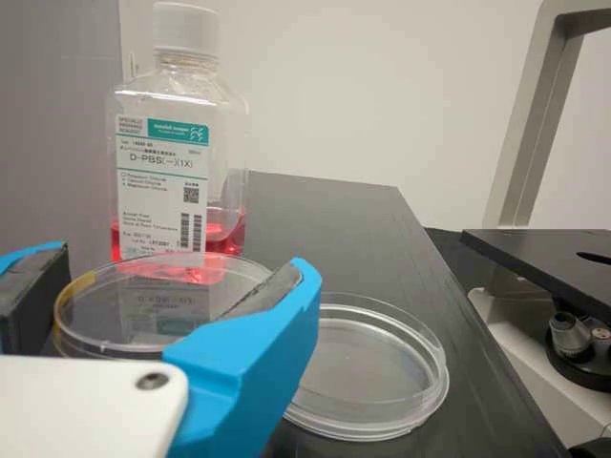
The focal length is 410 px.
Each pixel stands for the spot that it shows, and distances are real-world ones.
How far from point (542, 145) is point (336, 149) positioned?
0.649m

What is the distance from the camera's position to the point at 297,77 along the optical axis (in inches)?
38.66

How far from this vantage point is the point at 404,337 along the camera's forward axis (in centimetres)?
22.8

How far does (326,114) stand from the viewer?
1003 mm

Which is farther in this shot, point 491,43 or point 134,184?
point 491,43

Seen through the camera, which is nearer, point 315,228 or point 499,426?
point 499,426

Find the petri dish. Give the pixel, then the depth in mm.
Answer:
(374, 366), 207 mm

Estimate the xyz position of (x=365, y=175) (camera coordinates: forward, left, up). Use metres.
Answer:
(1.042, -0.148, 0.133)

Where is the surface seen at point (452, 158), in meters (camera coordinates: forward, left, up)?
(1.017, -0.358, 0.169)

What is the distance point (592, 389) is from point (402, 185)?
2.526 feet

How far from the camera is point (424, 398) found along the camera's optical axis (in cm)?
17.5

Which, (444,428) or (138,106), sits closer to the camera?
(444,428)

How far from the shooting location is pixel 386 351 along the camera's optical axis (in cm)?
22.0

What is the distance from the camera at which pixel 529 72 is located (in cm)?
38.8

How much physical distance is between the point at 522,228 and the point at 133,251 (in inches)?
14.64

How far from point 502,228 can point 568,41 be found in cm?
17.9

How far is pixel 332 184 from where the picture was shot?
63.4 centimetres

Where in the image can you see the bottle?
(182, 162)

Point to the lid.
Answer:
(158, 305)

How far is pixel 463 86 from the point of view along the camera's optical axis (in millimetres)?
967
